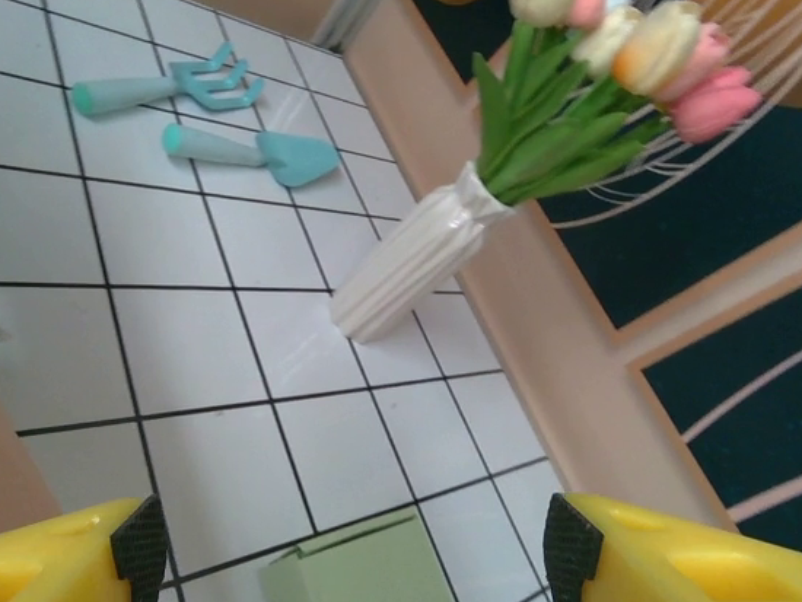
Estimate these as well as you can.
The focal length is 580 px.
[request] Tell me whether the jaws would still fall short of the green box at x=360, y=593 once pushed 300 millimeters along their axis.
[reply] No.
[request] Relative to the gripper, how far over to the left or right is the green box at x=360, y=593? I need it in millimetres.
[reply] Right by 8 millimeters.
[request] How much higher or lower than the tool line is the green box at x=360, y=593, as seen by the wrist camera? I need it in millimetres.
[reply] Down by 223 millimeters.
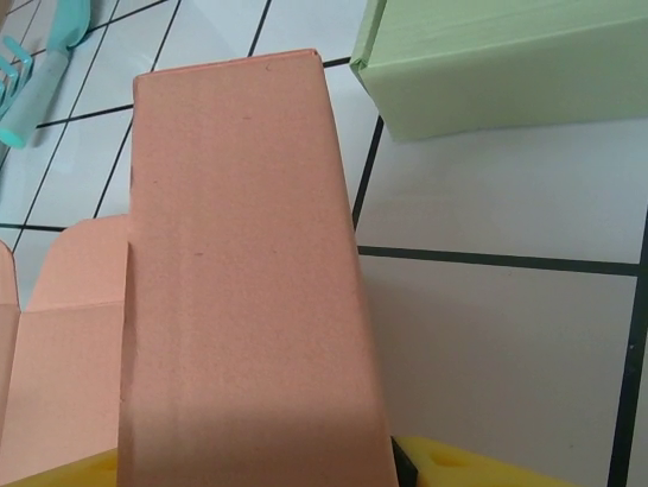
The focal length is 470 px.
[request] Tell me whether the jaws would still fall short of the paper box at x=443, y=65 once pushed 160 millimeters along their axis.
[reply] No.
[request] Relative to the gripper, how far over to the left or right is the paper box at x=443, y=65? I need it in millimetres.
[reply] Right by 56 millimeters.
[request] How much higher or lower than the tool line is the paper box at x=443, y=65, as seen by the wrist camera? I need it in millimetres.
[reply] Up by 70 millimeters.
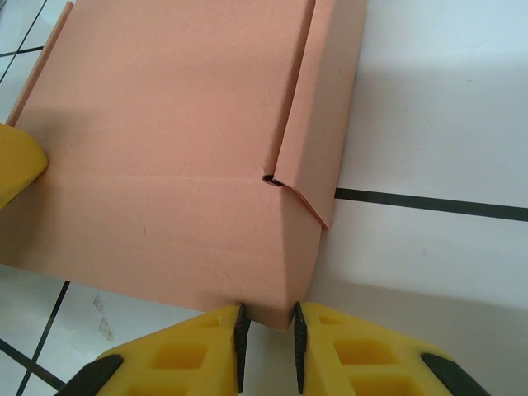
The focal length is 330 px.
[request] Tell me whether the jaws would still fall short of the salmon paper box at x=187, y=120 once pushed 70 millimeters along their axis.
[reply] No.
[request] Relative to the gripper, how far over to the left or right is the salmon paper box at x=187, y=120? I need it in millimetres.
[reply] Left by 25 millimeters.
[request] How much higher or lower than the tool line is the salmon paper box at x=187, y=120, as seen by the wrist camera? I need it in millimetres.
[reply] Up by 50 millimeters.
